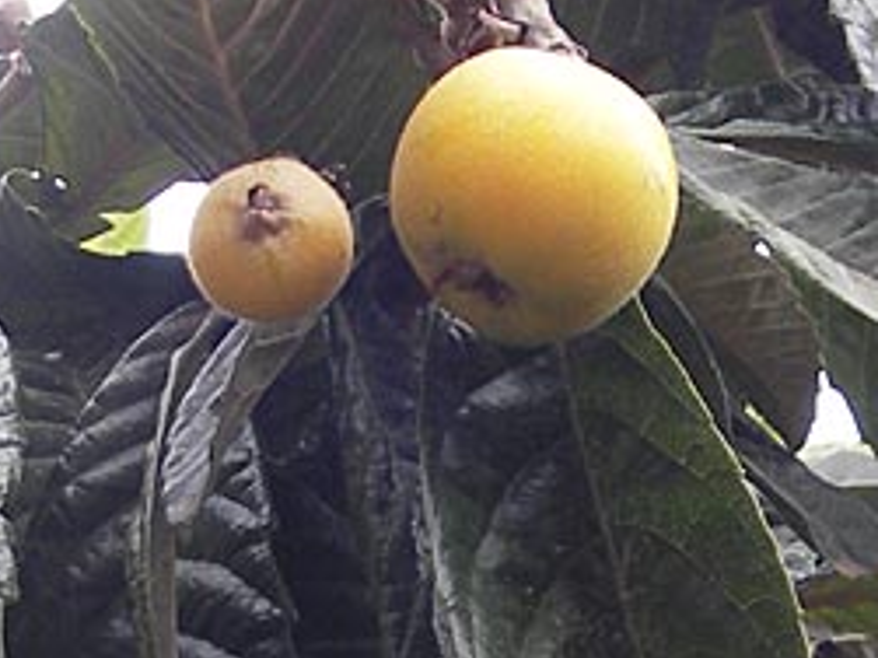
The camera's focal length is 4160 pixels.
I need the width of the loquat fruit located at (533,194).
approximately 40mm

Checking: how far is the loquat fruit located at (533,194) from my camera right now?
approximately 575mm

